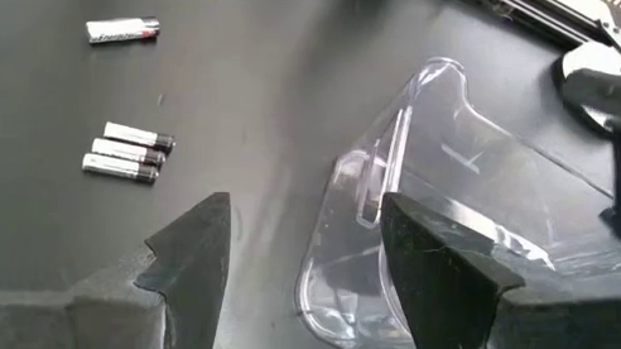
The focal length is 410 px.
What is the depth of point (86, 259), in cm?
23.0
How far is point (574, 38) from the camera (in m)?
0.528
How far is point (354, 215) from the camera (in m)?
0.305
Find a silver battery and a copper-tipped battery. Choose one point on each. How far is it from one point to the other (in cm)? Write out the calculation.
Silver battery: at (112, 30), depth ≈ 29.0 cm
Copper-tipped battery: at (106, 147), depth ≈ 25.6 cm
Gap across the image ≈ 8.3 cm
Depth gap = 29.0 - 25.6 = 3.4 cm
Straight-line distance = sqrt(gap across the image^2 + depth gap^2) = sqrt(8.3^2 + 3.4^2) = 9.0 cm
